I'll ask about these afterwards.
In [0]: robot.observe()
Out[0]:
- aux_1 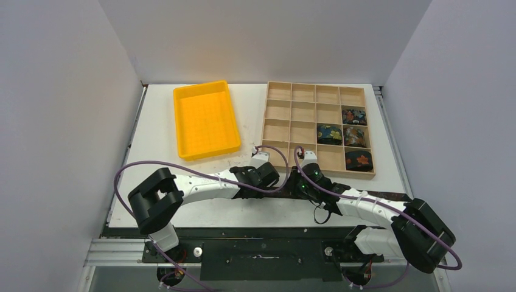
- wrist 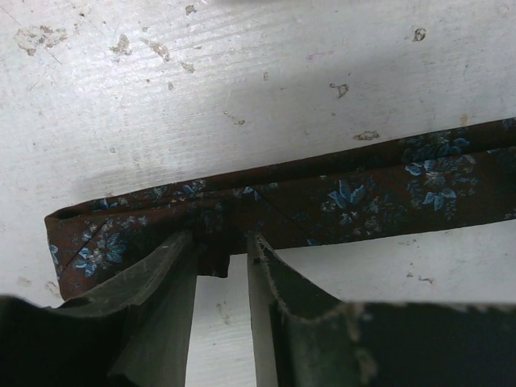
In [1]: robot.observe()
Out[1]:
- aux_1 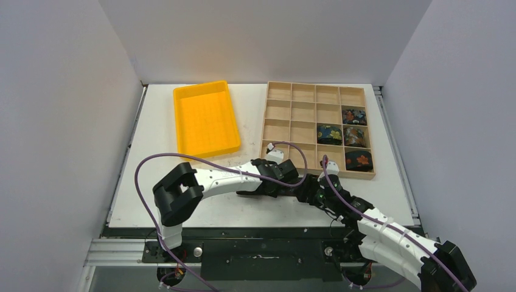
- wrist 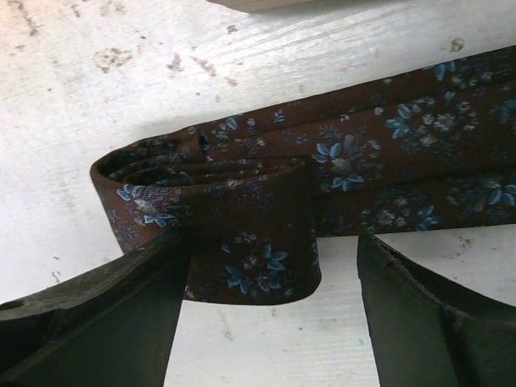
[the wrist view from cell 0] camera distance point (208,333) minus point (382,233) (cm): 2.9
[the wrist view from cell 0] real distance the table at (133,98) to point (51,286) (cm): 11.0
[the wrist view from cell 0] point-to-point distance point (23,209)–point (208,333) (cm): 11.6
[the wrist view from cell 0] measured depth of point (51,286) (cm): 17.6
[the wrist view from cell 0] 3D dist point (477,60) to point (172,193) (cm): 14.3
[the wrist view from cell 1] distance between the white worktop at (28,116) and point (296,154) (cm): 15.9
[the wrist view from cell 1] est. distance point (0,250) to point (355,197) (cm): 24.6
